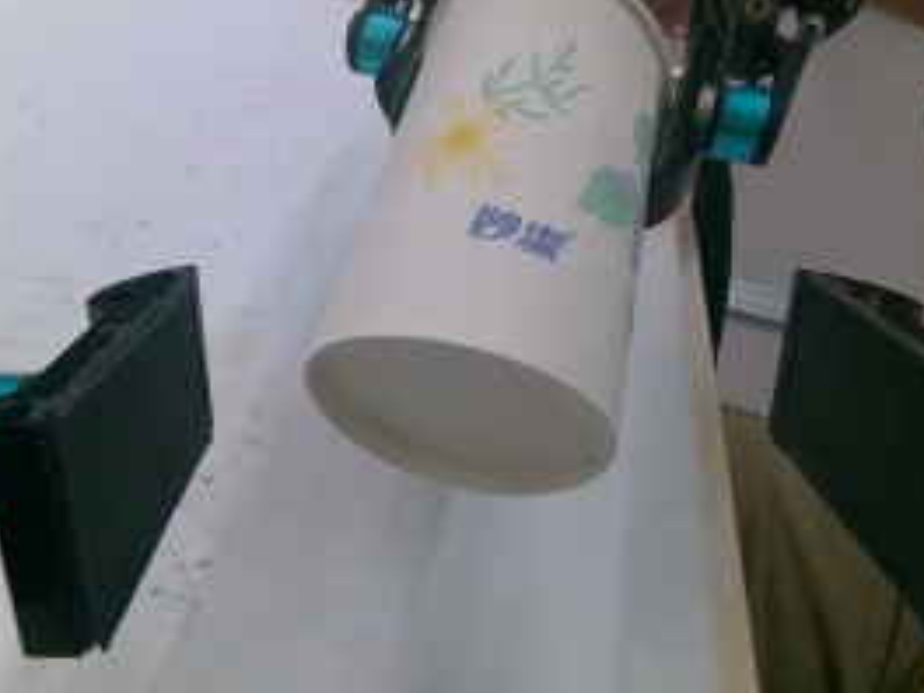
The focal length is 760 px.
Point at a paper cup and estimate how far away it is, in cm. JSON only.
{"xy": [470, 337], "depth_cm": 11.2}
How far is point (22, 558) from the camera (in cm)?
7.1
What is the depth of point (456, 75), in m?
0.145
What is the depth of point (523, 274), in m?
0.118
